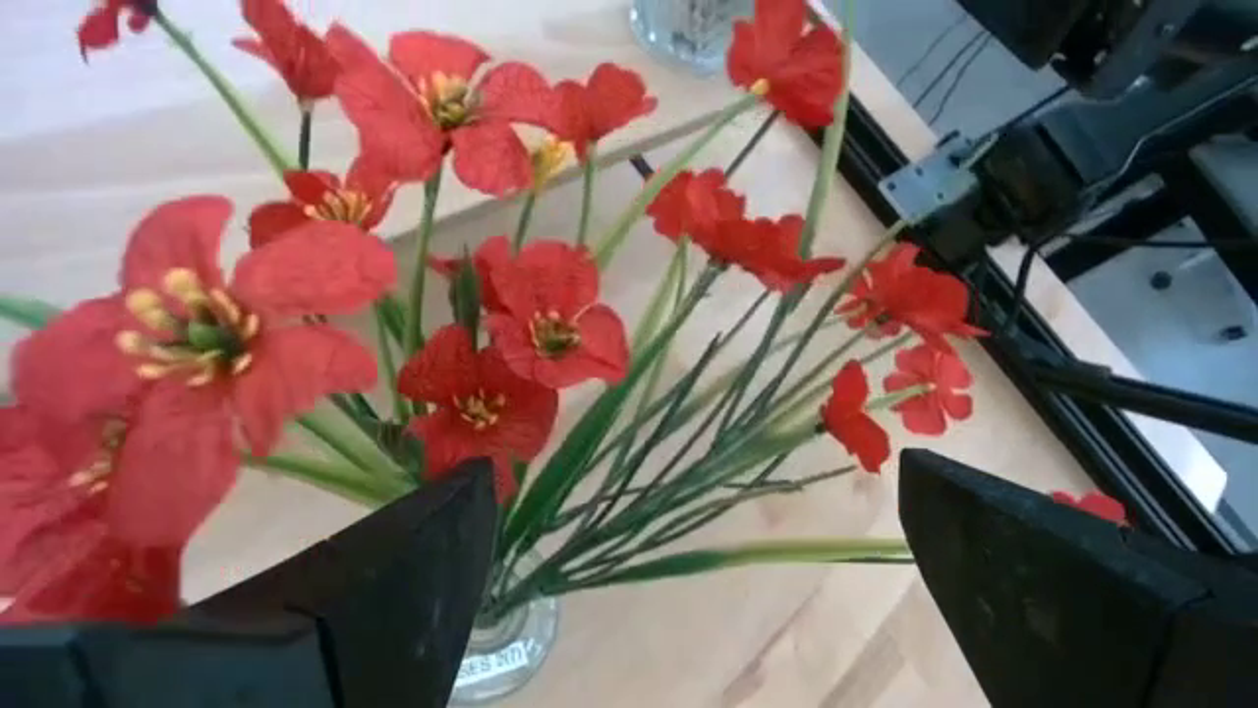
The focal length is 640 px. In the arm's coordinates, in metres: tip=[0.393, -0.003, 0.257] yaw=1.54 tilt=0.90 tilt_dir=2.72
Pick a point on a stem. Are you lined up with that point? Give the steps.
Stem: pixel (238, 109)
Where the gripper would land if it went straight down: (435, 607)
Error right in the image: about -0.113 m
Error up in the image: about 0.146 m
Image right, in the arm's axes = (cos(yaw), sin(yaw)) = (cos(1.54), sin(1.54)) = (0.031, 1.000)
Image up, in the arm's axes = (-sin(yaw), cos(yaw)) = (-1.000, 0.031)
Move = error right * image right + error up * image up = -0.113 * (0.031, 1.000) + 0.146 * (-1.000, 0.031) = (-0.150, -0.108) m
New position = tip + move = (0.393, -0.003) + (-0.150, -0.108) = (0.243, -0.111) m
Distance to move = sqrt((-0.150)^2 + (-0.108)^2) = 0.185 m
Lined up (within 0.02 m)? 0.185 >= 0.02, so no
